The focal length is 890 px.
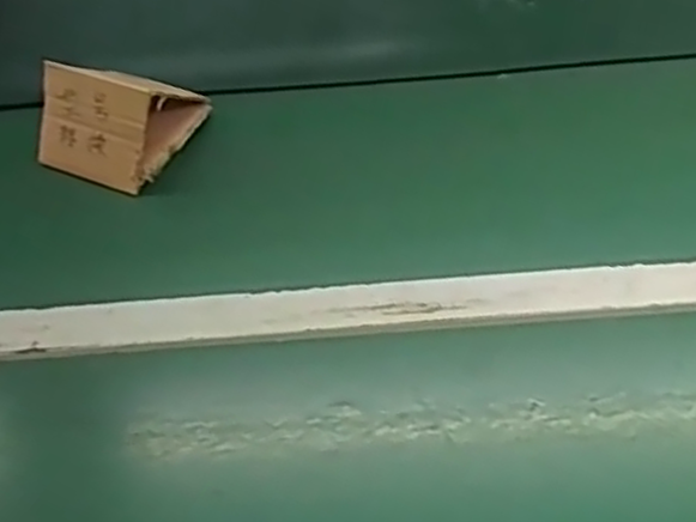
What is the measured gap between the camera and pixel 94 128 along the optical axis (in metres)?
0.720

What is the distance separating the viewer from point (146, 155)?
700 mm

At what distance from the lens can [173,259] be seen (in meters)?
0.791

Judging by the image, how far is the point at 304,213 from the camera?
2.704 feet

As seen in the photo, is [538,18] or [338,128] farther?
[538,18]

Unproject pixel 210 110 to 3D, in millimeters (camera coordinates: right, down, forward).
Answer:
(-118, -129, 765)

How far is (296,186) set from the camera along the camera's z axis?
807mm

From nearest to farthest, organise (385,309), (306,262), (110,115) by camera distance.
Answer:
(385,309), (110,115), (306,262)

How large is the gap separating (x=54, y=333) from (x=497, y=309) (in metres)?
0.294

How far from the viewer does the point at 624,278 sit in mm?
587

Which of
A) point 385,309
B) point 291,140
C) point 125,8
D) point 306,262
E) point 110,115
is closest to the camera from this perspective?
point 385,309

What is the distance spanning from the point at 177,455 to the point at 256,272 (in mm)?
198

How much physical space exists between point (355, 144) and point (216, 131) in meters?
0.127

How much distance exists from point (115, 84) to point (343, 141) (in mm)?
205

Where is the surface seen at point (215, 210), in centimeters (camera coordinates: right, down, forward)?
(-11.6, -4.4, 77.9)

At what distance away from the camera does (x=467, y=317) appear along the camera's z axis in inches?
23.13

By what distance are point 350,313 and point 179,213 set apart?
242 millimetres

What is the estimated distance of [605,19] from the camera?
2.799 feet

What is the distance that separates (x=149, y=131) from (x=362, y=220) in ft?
0.773

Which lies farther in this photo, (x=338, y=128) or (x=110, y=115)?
(x=338, y=128)

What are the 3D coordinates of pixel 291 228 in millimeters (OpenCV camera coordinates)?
(-52, -31, 828)

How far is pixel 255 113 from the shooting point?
74.4 centimetres
